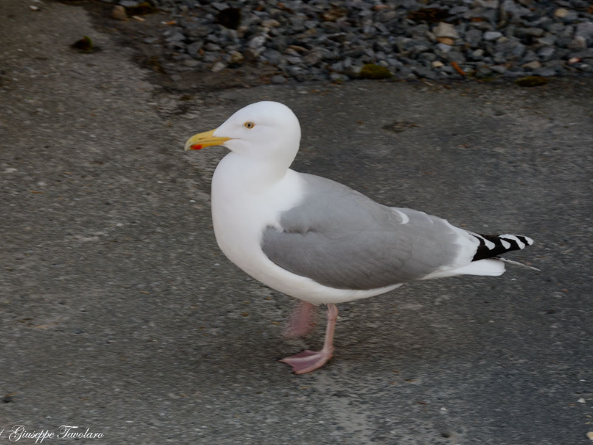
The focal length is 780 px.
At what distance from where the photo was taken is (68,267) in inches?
141

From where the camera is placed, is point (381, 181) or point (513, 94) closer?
point (381, 181)

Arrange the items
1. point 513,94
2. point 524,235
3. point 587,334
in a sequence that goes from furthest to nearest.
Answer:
point 513,94
point 524,235
point 587,334

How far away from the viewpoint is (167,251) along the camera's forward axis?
3.78m

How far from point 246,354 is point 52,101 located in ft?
7.88

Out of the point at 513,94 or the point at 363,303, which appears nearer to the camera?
the point at 363,303

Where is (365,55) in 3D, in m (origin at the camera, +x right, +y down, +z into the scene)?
(0.49, -1.21, 5.64)

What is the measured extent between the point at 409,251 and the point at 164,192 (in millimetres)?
1606

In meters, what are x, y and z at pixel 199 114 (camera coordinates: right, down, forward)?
(-0.61, -0.68, 4.87)

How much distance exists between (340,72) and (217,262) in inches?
87.8

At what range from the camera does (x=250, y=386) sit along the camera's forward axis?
3.06 m

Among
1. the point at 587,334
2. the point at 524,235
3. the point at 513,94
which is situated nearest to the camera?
the point at 587,334

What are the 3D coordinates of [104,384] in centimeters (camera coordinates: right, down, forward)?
(-74, 62, 297)

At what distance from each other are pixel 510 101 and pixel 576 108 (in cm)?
42

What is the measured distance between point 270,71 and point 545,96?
1874mm

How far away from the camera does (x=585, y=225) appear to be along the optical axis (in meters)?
4.11

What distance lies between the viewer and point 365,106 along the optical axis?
5092mm

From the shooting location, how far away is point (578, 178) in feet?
14.7

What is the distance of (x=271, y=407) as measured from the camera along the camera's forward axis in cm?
296

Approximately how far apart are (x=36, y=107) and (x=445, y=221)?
2707 mm

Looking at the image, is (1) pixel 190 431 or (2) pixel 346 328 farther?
(2) pixel 346 328

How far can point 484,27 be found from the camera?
6.01m

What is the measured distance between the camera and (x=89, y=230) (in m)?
3.85
